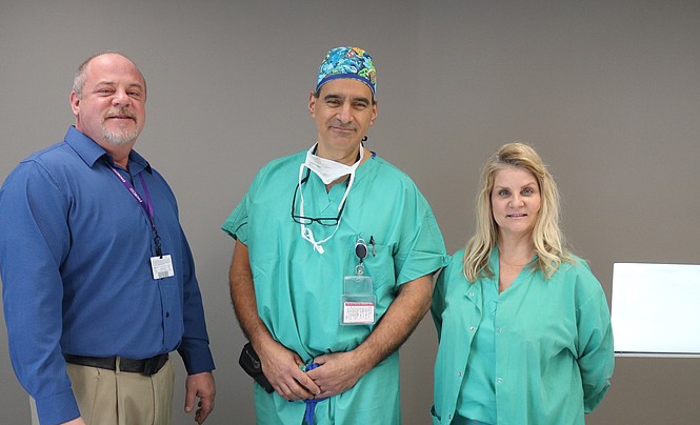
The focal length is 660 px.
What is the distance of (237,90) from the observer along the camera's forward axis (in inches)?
110

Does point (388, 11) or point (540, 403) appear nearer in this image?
point (540, 403)

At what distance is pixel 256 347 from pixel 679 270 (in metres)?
1.84

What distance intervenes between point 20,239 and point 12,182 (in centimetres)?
17

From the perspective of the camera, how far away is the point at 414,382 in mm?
2933

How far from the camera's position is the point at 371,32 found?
9.44 feet

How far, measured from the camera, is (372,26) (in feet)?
9.44

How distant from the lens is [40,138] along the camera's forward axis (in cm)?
267

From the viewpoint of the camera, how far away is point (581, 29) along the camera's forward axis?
290 centimetres

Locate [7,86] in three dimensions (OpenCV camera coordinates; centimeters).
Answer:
(-136, -50, 264)

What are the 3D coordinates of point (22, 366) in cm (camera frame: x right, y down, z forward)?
(-81, 38, 162)

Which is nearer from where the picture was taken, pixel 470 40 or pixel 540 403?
pixel 540 403

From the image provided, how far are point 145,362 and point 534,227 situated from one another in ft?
3.96

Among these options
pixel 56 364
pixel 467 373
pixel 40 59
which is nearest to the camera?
pixel 56 364

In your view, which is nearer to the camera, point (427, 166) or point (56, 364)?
point (56, 364)

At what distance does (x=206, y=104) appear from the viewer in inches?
110

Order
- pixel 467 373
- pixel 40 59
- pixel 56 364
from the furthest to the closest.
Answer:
1. pixel 40 59
2. pixel 467 373
3. pixel 56 364

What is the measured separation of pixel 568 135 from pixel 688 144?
52 centimetres

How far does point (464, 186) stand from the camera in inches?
115

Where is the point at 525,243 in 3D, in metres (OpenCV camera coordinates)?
(0.53, 0.09, 2.01)

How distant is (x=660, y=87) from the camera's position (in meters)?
2.90

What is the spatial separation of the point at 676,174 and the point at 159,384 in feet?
7.55

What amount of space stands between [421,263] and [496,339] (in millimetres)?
362
